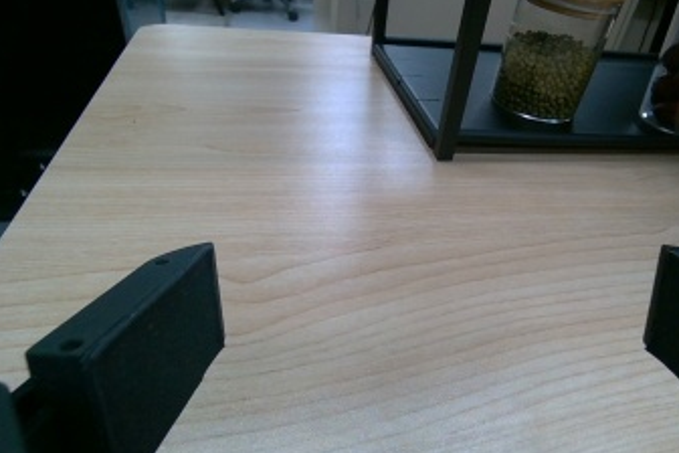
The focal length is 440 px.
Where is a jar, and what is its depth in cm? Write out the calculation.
Pixel: (560, 27)
Endpoints: (507, 33), (596, 60)
Span in pixels = √((596 − 507)² + (60 − 33)²) = 93 px
Real span ≈ 6.2 cm
Depth = focal length × real span ÷ span in pixels = 440 × 6.2 ÷ 93 = 29.3 cm
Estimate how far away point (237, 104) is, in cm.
29.2
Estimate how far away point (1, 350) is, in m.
0.134
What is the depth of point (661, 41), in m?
1.525
